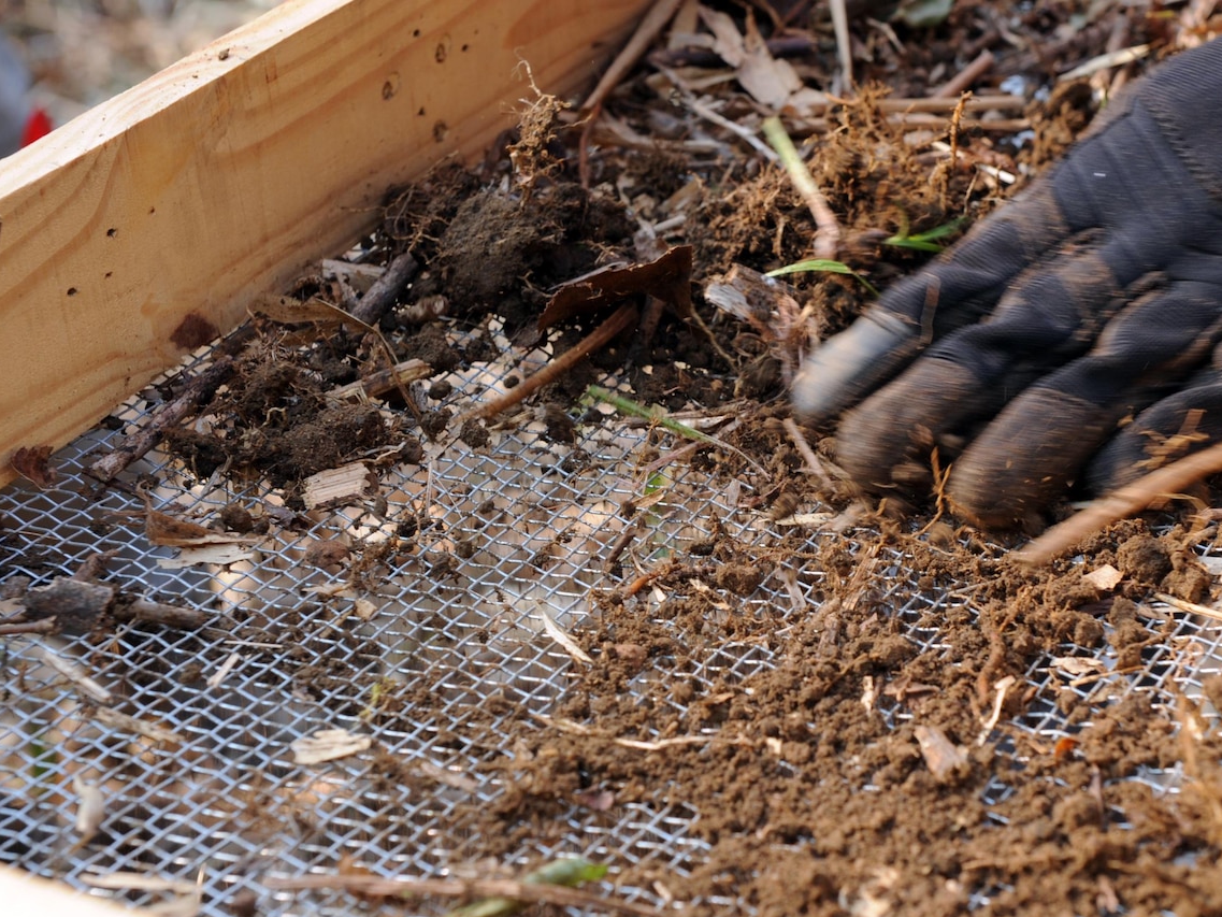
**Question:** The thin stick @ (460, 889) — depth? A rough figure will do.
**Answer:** Approximately 46 cm

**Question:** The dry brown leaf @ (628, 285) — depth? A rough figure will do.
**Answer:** Approximately 63 cm

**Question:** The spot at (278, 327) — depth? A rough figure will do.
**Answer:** Approximately 62 cm

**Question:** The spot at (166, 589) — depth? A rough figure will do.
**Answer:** Approximately 55 cm

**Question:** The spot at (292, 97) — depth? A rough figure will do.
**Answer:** Approximately 61 cm

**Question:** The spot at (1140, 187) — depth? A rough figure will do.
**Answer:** Approximately 59 cm

